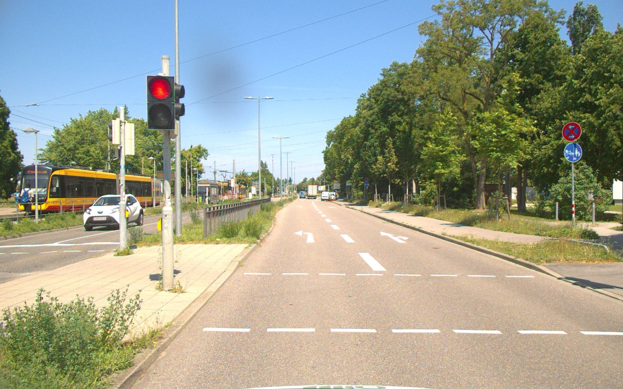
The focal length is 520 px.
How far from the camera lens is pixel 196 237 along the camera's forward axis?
50.2ft

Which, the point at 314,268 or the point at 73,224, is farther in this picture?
the point at 73,224

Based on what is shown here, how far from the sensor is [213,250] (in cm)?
1265

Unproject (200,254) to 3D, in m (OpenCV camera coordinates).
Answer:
(-2.62, 1.36, 11.80)

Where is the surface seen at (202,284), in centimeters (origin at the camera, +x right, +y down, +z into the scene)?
(-184, 143, 844)

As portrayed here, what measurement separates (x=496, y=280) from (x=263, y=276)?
4.14 metres

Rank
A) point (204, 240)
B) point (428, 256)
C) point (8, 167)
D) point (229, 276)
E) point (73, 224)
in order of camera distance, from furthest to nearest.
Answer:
point (8, 167) > point (73, 224) > point (204, 240) > point (428, 256) > point (229, 276)

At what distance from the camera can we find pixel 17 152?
256 ft

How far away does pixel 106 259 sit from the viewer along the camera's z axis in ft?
38.8

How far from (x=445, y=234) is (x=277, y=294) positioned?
37.7ft

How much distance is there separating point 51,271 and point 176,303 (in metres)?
5.12

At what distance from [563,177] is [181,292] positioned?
991 inches

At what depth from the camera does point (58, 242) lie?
1733 cm

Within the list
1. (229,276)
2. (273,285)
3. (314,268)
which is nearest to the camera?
(273,285)

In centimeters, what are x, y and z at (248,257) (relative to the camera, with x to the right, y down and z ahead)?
(-157, 144, 1198)

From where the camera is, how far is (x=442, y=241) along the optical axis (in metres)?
16.7

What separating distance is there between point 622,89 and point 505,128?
1018cm

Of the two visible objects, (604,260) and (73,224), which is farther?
(73,224)

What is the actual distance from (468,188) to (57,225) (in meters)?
31.2

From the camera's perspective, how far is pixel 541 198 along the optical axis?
103 feet

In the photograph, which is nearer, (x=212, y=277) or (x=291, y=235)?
(x=212, y=277)

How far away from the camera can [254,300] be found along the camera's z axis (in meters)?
7.39

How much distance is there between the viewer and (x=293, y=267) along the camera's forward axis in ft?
34.8
